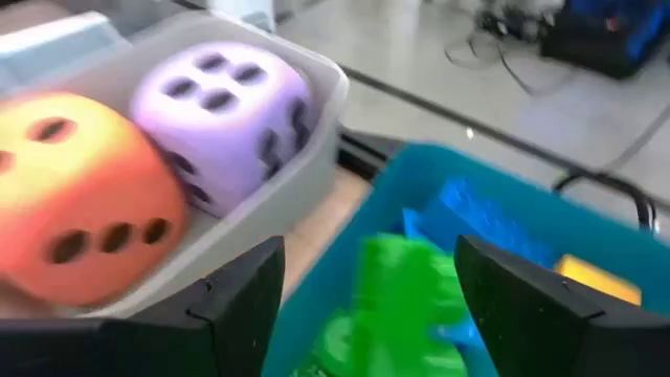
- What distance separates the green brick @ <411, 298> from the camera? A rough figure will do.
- 13 centimeters
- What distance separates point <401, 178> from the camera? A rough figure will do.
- 17 centimeters
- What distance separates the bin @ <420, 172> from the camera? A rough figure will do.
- 18 centimeters
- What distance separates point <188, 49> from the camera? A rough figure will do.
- 23 centimeters
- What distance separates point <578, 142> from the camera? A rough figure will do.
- 144 centimeters
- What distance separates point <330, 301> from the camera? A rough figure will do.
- 16 centimeters
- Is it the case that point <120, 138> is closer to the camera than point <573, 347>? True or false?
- False
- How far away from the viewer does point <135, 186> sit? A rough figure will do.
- 17 centimeters
